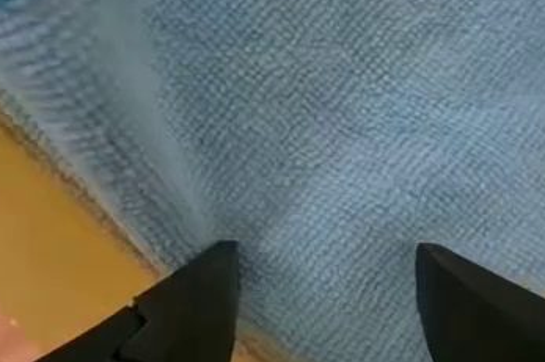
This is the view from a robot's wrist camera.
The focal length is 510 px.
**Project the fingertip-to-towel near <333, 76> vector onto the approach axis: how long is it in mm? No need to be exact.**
23 mm

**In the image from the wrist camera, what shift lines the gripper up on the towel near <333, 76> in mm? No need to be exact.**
2 mm to the right, 37 mm up

